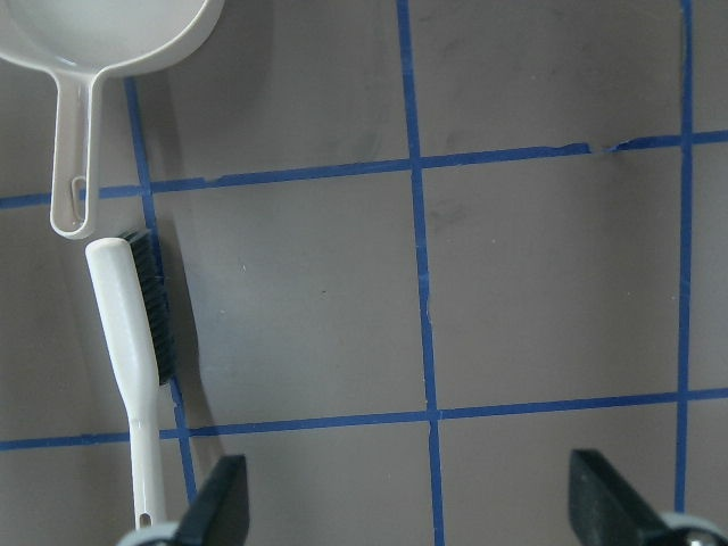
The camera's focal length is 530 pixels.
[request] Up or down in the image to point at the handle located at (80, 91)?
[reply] up
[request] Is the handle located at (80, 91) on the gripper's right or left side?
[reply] left
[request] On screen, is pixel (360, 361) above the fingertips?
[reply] yes
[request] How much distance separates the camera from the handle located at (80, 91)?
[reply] 40.9 centimeters
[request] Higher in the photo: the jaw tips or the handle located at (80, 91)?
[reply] the handle located at (80, 91)
